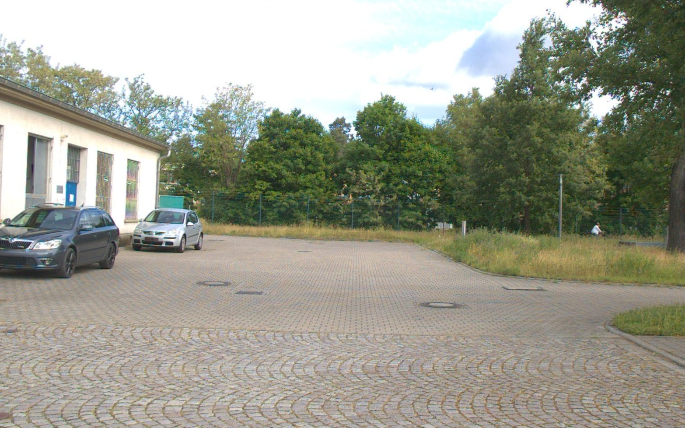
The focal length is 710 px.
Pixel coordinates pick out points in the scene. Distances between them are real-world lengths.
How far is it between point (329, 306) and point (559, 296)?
5246mm

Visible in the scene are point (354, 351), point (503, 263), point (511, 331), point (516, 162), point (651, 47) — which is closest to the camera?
point (354, 351)

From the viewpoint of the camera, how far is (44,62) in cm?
5970

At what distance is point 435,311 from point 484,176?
1280 inches

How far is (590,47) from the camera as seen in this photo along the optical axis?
12424 mm

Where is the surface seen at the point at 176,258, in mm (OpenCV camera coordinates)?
(-5207, 1322, 22330)

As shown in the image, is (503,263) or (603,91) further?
(503,263)

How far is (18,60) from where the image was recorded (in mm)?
60025

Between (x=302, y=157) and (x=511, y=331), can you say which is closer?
(x=511, y=331)

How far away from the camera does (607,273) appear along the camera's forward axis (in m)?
18.0

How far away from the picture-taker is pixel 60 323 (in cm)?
912

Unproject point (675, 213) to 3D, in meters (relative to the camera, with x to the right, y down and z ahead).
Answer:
(13.08, -0.03, 27.34)

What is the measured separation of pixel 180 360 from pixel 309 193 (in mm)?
50174

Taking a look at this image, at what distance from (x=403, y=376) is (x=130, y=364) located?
268 cm

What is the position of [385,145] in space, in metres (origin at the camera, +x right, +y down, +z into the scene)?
(3.67, -5.58, 59.72)

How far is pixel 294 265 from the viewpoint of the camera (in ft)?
68.6

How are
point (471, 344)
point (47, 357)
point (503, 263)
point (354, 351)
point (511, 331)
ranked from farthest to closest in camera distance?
1. point (503, 263)
2. point (511, 331)
3. point (471, 344)
4. point (354, 351)
5. point (47, 357)

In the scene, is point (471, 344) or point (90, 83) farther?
point (90, 83)

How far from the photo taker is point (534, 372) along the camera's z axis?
6.87 meters

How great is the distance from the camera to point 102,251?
55.5 feet

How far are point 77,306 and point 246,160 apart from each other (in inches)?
1837

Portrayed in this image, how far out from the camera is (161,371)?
674 cm

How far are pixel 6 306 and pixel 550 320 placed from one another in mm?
8222
